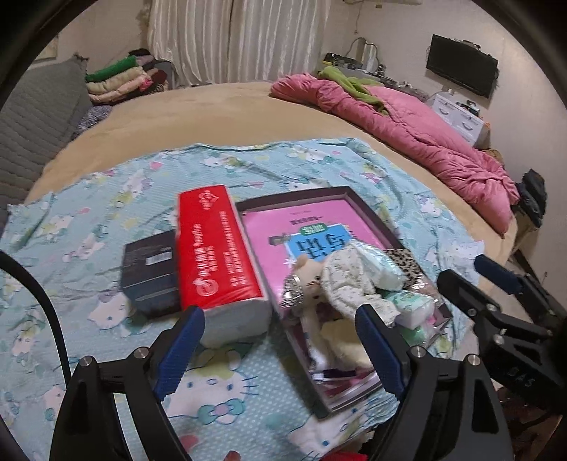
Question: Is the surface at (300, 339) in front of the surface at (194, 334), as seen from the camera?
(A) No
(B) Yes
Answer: (A) No

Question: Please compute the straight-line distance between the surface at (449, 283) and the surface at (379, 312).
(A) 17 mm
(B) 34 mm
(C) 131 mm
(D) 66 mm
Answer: (D) 66 mm

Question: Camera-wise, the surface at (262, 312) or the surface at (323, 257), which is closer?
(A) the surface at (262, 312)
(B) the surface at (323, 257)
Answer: (A) the surface at (262, 312)

